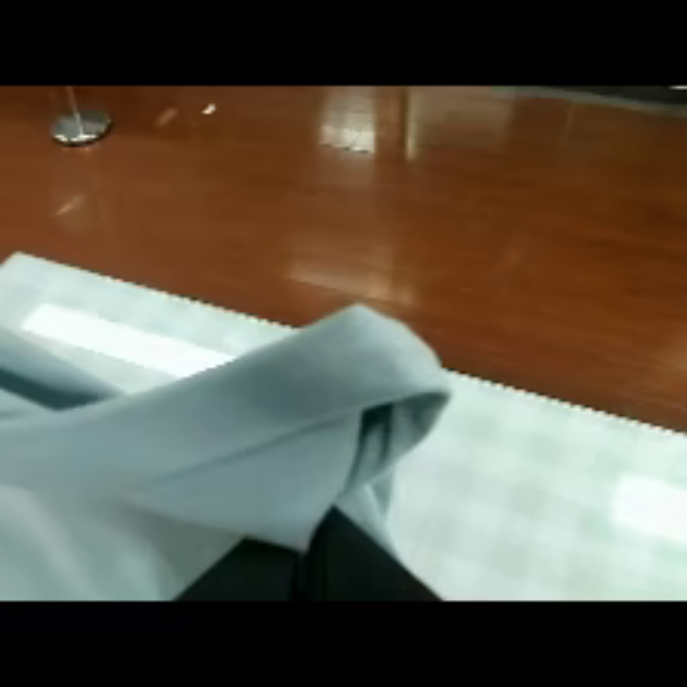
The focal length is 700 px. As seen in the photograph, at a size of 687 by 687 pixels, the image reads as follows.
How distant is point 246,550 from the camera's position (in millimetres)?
153
